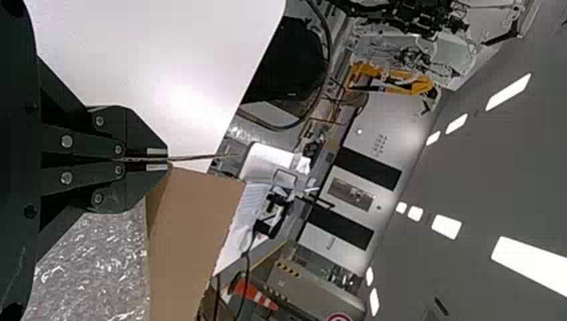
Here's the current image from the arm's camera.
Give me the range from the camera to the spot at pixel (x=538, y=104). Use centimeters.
365.6 cm
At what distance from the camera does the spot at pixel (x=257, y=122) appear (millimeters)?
1164 mm
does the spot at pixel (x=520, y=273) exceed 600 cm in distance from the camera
No
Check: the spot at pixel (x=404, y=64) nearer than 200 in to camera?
Yes
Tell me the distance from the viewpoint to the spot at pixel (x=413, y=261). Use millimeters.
5506 mm
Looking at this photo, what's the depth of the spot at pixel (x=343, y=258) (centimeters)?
952.8 cm
